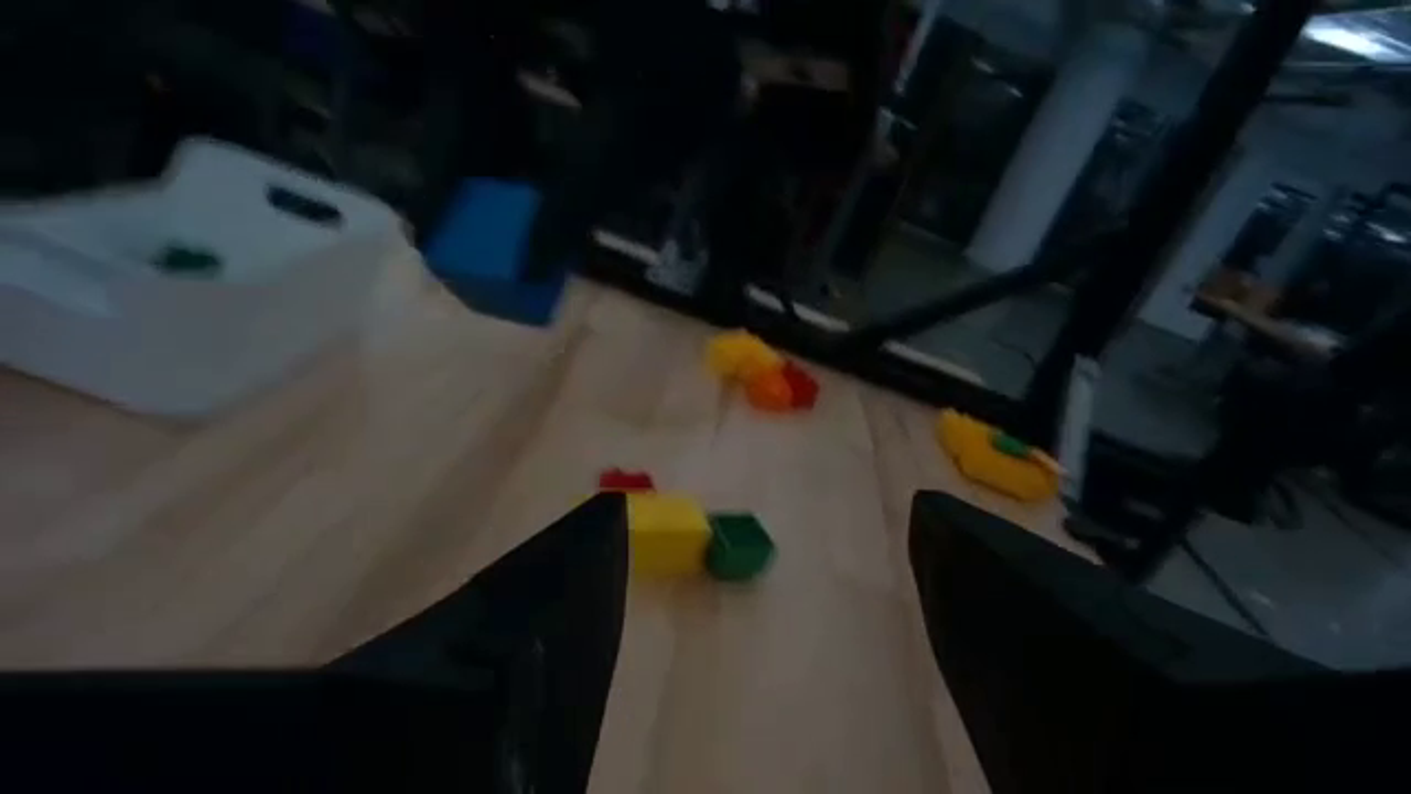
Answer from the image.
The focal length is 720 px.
Prompt: In 'from the camera, the green block seen at (741, 548) is on the ___ of the small blue block seen at (481, 232)', which option is incorrect, right or left?
Response: left

Prompt: Which side of the green block seen at (741, 548), left or right in the camera view, faces away from the small blue block seen at (481, 232)?
Response: right

Prompt: If a fog effect that thickens with distance were added to this image, which of the green block seen at (741, 548) or the small blue block seen at (481, 232) would stay more clearly visible?
Response: the small blue block

